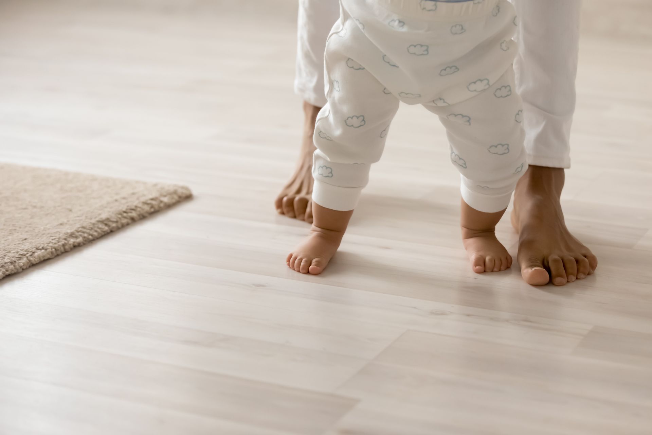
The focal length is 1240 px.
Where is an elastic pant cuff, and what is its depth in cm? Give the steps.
Position in the image: (486, 200)
Edges: (462, 196), (508, 204)
Size in pixels = sqrt((508 - 462)^2 + (204 - 196)^2) = 47 px
True size ≈ 7.0 cm
Distance from the camera = focal length * true size / size in pixels = 1240 * 7.0 / 47 = 184.7 cm
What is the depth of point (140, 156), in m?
2.311
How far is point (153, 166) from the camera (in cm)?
224.5
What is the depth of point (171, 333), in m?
1.615
